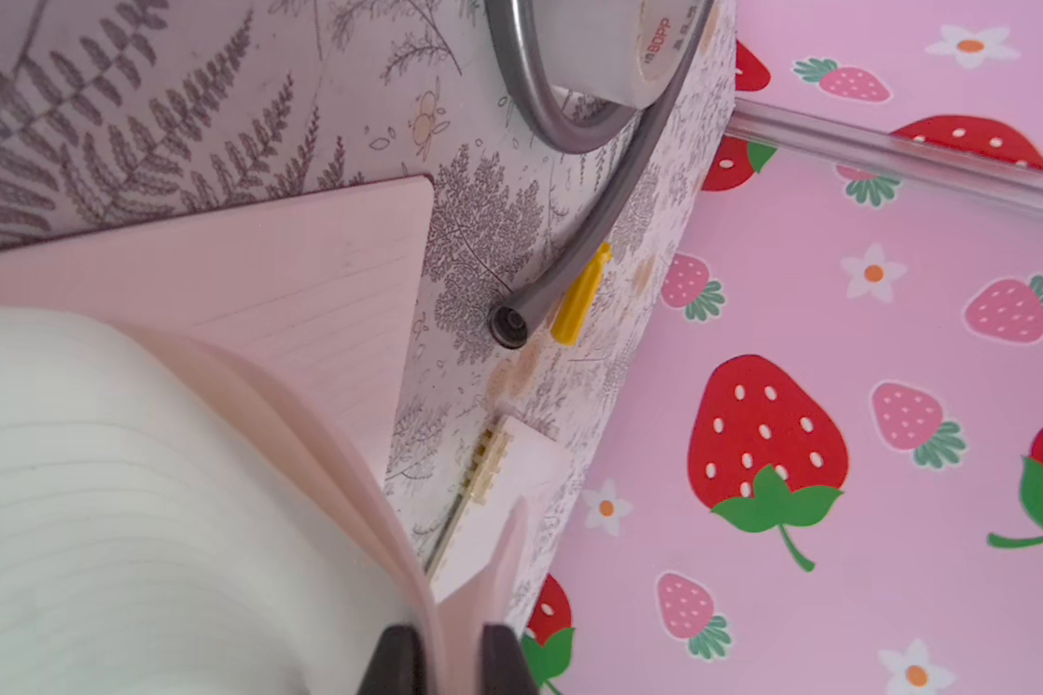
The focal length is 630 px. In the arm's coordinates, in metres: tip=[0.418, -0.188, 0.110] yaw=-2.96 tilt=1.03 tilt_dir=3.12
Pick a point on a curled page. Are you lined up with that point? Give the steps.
Curled page: pixel (25, 534)
Where the gripper would land, going straight down: (396, 601)
Gap right in the picture ≈ -0.022 m
Gap up in the picture ≈ -0.016 m (measured in the arm's xy plane; from this camera angle, the point appears above the landing spot)
Picture right, in the arm's axes = (cos(yaw), sin(yaw)) = (cos(-2.96), sin(-2.96)) = (-0.984, -0.181)
Picture up, in the arm's axes = (-sin(yaw), cos(yaw)) = (0.181, -0.984)
Move = gap right × picture right + gap up × picture up = -0.022 × (-0.984, -0.181) + (-0.016) × (0.181, -0.984) = (0.019, 0.020) m
Target = tip + move = (0.418, -0.188) + (0.019, 0.020) = (0.437, -0.168) m
Distance to move = √(0.019² + 0.020²) = 0.028 m
Lined up (within 0.02 m)? 0.028 ≥ 0.02, so no
